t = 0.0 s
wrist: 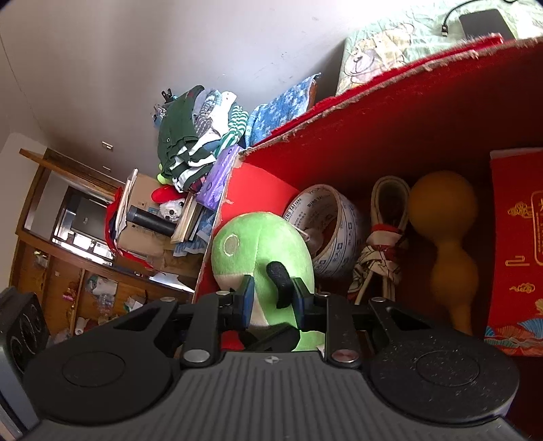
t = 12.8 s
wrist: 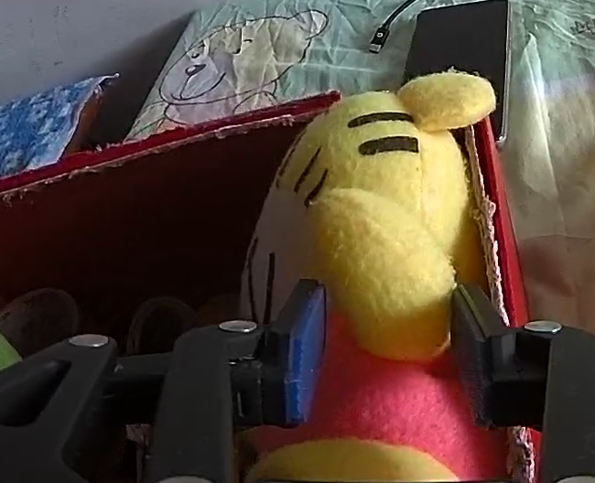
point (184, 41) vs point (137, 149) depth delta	36.3 cm.
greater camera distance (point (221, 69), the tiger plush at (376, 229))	Point (221, 69).
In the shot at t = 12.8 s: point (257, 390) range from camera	10.0 cm.
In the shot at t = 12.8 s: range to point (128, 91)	80.4 cm.
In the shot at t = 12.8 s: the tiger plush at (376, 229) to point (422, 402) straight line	4.4 cm.
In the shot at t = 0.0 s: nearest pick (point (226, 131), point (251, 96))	Point (226, 131).
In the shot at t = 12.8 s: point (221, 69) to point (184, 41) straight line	9.5 cm.
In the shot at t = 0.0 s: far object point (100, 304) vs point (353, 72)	Point (100, 304).
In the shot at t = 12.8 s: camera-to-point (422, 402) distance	16.0 cm.
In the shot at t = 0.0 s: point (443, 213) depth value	14.6 cm.
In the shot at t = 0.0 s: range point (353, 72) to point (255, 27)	29.9 cm.
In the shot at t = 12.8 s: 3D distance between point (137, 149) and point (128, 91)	55.2 cm.
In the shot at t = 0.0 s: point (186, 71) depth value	67.5 cm.
